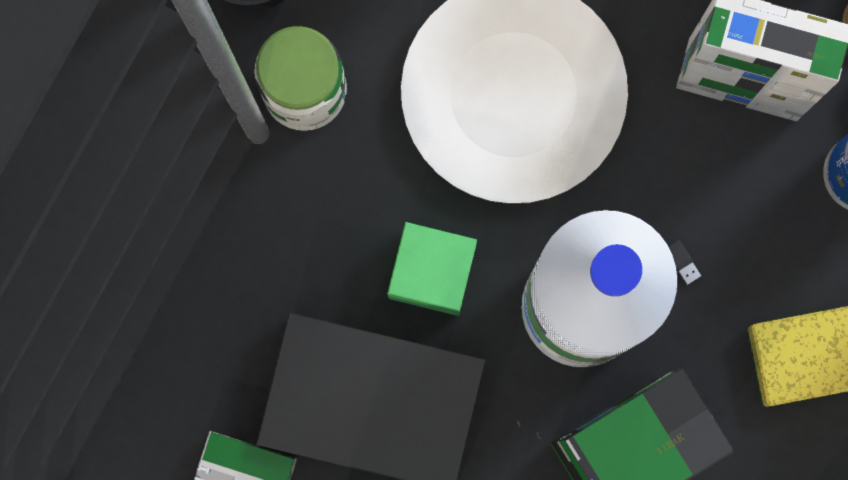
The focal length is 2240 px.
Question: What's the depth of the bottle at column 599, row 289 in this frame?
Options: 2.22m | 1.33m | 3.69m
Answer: 1.33m

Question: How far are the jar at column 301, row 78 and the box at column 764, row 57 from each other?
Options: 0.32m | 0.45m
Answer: 0.32m

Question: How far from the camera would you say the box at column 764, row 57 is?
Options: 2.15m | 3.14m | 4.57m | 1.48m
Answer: 1.48m

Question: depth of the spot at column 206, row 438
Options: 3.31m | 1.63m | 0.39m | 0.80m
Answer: 1.63m

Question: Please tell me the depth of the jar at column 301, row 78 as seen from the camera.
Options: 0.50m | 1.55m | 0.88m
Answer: 1.55m

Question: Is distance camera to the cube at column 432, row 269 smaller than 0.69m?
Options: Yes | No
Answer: No

